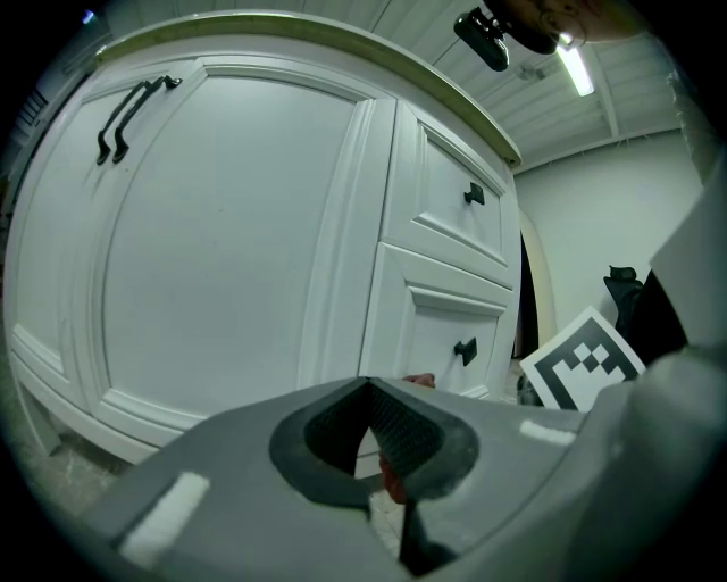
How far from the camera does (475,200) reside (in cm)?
20.2

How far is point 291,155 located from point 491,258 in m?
0.294

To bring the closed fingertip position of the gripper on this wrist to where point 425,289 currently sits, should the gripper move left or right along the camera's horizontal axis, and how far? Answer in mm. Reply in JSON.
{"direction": "right", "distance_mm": 54}

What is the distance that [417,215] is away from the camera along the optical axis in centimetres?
16.9

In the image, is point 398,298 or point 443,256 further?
point 443,256

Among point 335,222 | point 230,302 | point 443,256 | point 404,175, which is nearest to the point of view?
point 230,302

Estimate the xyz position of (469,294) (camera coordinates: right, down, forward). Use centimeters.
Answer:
(13.7, 0.5, 20.1)

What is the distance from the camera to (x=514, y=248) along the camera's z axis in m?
0.270

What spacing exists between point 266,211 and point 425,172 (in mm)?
181

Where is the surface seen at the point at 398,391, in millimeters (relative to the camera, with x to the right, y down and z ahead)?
(19, 56, 87)

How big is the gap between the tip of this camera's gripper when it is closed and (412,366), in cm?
8.3

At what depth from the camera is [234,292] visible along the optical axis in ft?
0.352

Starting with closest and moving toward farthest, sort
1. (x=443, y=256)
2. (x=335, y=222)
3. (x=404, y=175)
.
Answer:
(x=335, y=222), (x=404, y=175), (x=443, y=256)

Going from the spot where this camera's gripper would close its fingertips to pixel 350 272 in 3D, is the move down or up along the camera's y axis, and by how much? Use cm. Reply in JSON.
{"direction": "up", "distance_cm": 6.9}

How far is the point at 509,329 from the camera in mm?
263

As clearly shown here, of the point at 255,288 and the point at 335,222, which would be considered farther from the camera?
the point at 335,222

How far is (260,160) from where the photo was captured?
109mm

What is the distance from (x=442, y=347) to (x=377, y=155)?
22.7cm

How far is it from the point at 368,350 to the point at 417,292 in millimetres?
72

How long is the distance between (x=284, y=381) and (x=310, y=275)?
3.49 inches

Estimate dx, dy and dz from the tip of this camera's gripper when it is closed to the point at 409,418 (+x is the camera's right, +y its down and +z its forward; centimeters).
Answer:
(1.3, 0.7, -4.2)

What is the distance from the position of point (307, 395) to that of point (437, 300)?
0.501 ft

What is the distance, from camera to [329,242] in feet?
0.435

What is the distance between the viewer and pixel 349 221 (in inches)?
5.45

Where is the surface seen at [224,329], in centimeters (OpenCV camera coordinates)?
(-10.2, 2.8, 10.4)

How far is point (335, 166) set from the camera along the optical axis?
0.442ft

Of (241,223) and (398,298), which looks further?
(398,298)
